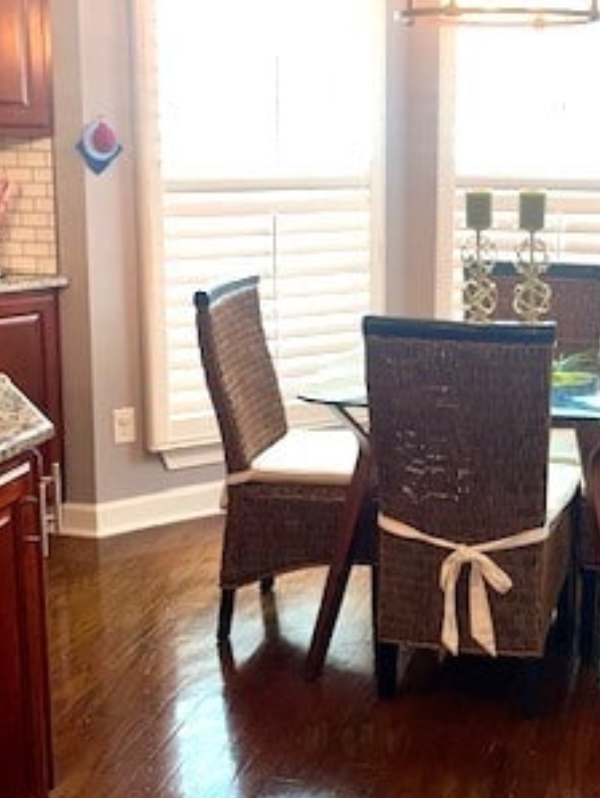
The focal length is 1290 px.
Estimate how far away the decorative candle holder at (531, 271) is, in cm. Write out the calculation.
Endpoints: (537, 231), (529, 323)
Actual span ≈ 27.1 cm
Span in the image = √((537 − 529)² + (323 − 231)²) = 92 px
Distance = focal length × actual span / span in the image = 1290 × 27.1 / 92 = 380.0 cm
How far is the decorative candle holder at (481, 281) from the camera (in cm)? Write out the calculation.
Endpoints: (482, 230), (477, 322)
Actual span ≈ 26.9 cm
Span in the image = √((482 − 477)² + (322 − 230)²) = 92 px
Distance = focal length × actual span / span in the image = 1290 × 26.9 / 92 = 377.2 cm
